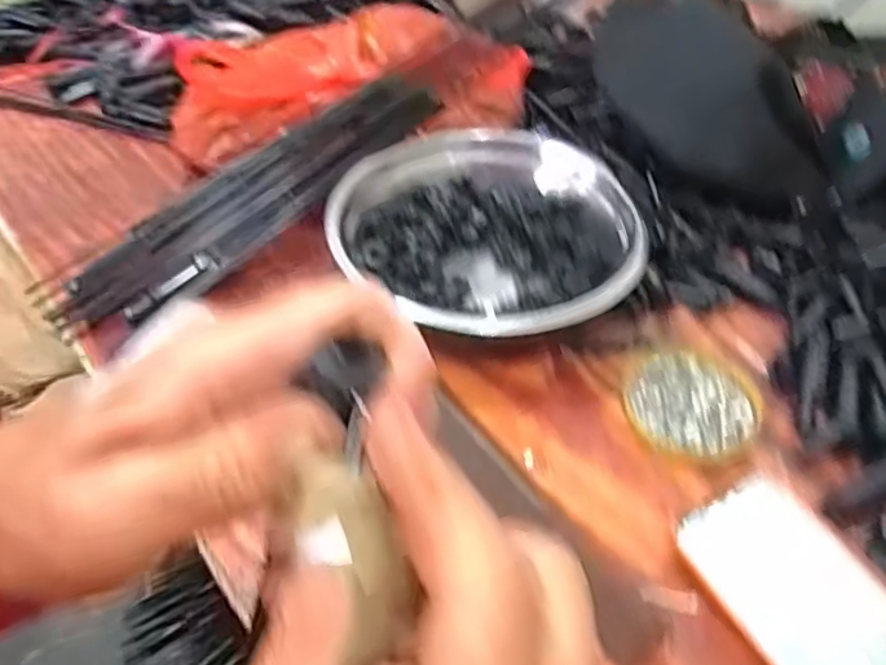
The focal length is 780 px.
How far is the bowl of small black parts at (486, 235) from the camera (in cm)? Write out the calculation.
Endpoints: (323, 229), (648, 231)
Real size ~ 23.9 cm
Size in pixels = sqrt((648 - 323)**2 + (231 - 229)**2) = 325 px
Depth = focal length * real size / size in pixels = 780 * 23.9 / 325 = 57.4 cm
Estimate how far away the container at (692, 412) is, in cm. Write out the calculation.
Endpoints: (622, 403), (763, 403)
Real size ~ 9.0 cm
Size in pixels = 763 - 622 = 141 px
Depth = focal length * real size / size in pixels = 780 * 9.0 / 141 = 49.8 cm
